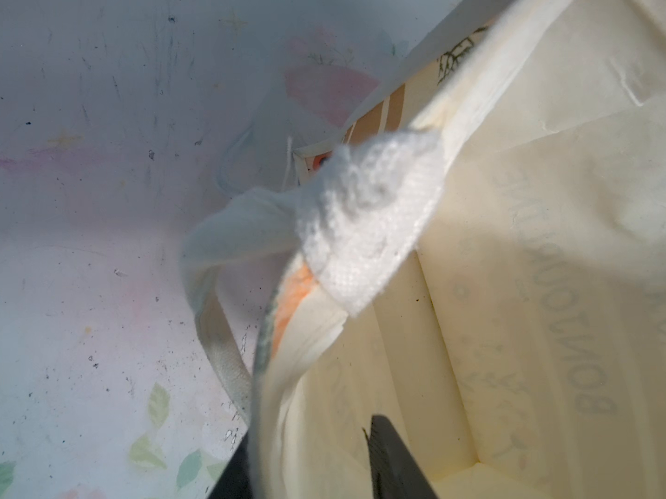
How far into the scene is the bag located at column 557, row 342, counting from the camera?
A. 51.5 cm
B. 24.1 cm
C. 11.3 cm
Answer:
B
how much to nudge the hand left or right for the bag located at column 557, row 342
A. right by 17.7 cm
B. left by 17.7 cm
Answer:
A
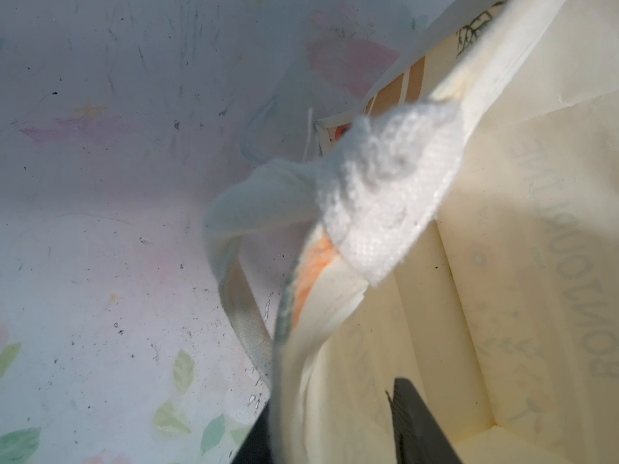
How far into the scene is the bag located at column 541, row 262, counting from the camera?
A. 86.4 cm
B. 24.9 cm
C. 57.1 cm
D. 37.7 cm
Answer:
B
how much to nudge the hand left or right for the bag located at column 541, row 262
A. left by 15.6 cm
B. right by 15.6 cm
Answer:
B
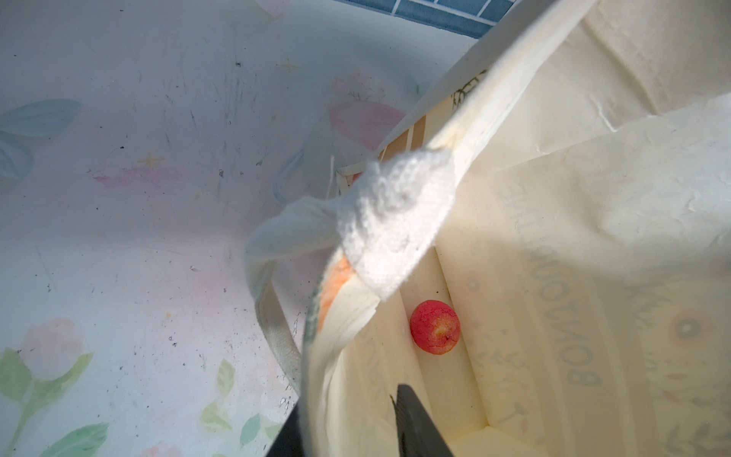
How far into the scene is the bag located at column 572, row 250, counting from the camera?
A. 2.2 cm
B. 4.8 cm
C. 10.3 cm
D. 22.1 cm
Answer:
D
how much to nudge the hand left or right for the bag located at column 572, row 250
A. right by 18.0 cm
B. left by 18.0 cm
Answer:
A
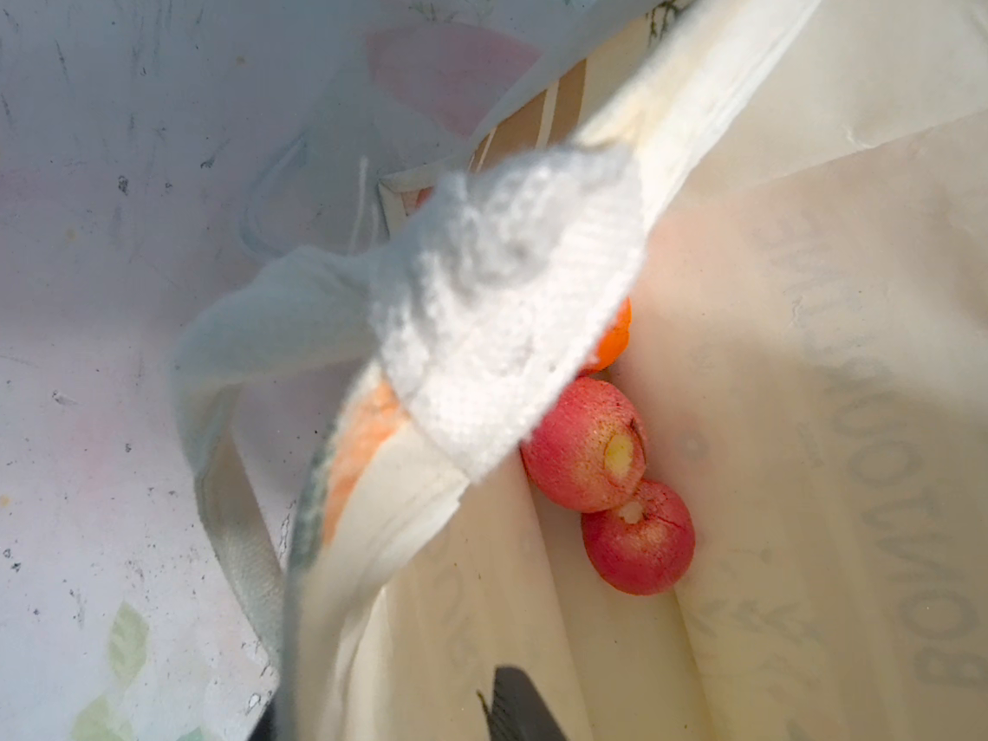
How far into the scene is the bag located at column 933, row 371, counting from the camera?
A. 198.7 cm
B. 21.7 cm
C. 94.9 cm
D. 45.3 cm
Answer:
B
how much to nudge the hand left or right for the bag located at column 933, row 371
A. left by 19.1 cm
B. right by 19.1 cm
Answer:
B
